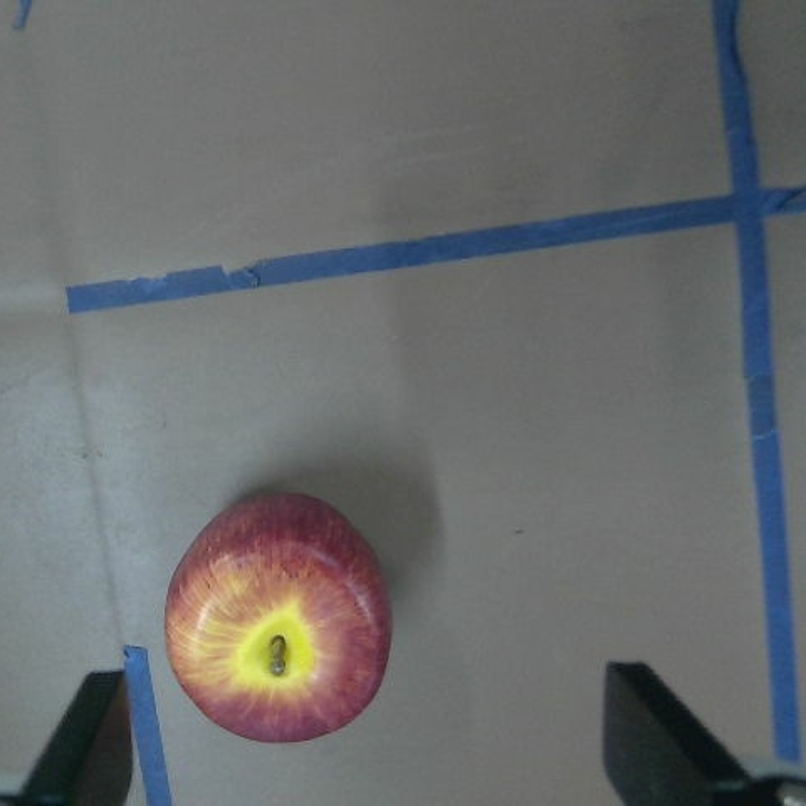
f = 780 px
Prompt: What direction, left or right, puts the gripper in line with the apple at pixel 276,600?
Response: My answer: left.

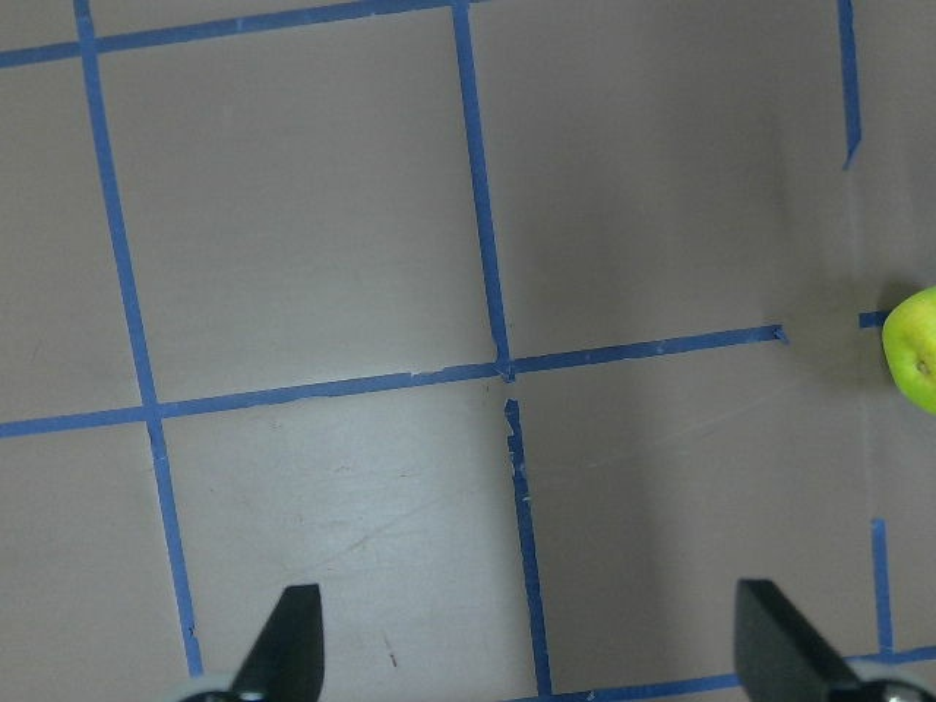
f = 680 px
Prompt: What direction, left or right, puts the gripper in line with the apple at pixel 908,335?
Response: My answer: right.

